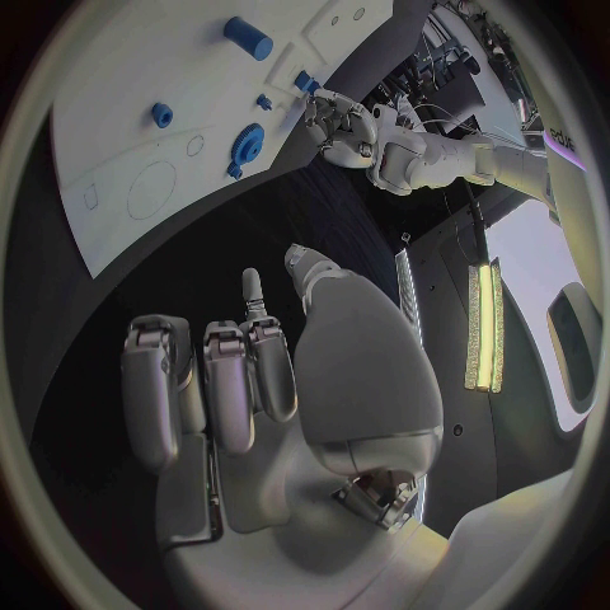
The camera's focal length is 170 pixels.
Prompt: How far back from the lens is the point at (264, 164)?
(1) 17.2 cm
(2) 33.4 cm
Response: (2)

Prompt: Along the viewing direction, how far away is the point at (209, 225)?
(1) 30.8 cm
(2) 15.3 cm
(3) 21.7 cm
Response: (1)

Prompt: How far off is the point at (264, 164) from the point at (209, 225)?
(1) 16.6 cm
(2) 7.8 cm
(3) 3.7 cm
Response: (1)

